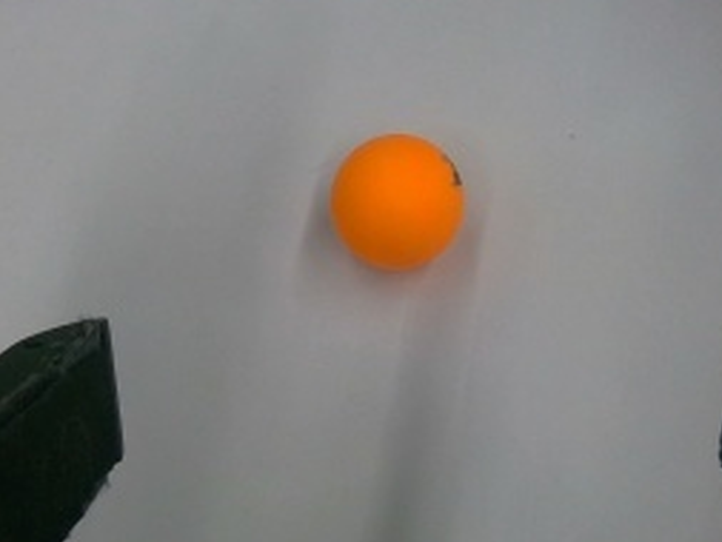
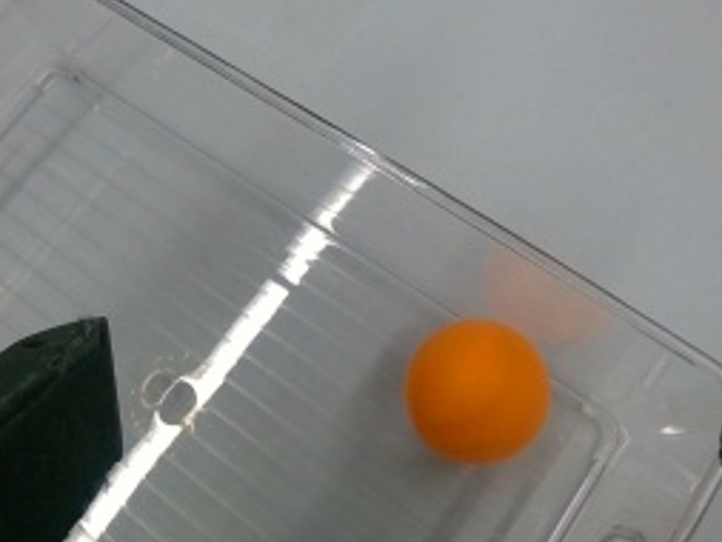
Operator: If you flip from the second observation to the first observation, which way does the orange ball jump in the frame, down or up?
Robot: up
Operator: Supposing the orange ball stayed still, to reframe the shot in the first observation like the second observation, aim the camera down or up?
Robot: up
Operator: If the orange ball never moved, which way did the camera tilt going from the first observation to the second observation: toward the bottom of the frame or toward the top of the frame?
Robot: toward the top of the frame
